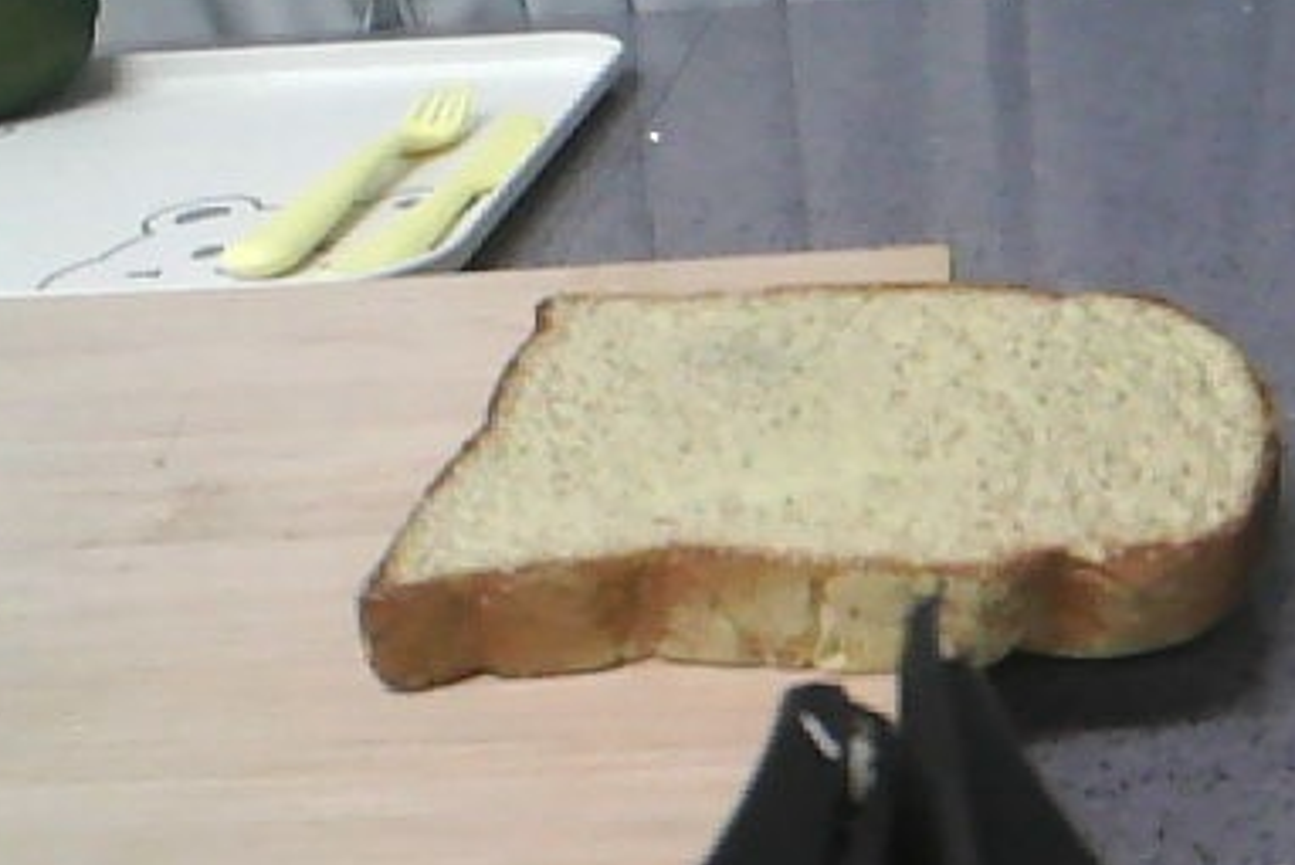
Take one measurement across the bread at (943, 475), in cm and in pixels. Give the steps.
True size ≈ 14.0 cm
Edges: (424, 494), (1277, 463)
Size in the image = sqrt((1277 - 424)^2 + (494 - 463)^2) = 854 px
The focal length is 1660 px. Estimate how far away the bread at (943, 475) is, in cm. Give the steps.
Depth = focal length * true size / size in the image = 1660 * 14.0 / 854 = 27.2 cm
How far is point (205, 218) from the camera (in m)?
0.520
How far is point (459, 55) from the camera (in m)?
0.668
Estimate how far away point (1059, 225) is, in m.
0.467
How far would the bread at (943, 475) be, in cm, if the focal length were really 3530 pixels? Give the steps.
Depth = focal length * true size / size in the image = 3530 * 14.0 / 854 = 57.9 cm
